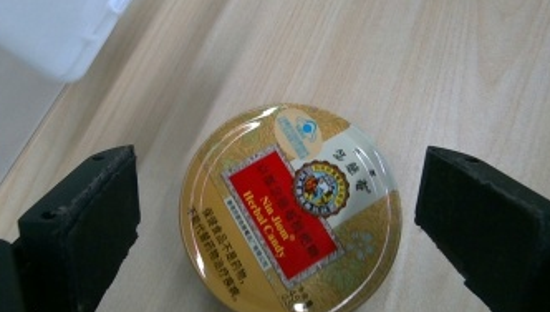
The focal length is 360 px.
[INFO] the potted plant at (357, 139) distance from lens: not found
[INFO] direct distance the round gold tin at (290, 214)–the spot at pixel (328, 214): 0.012 m
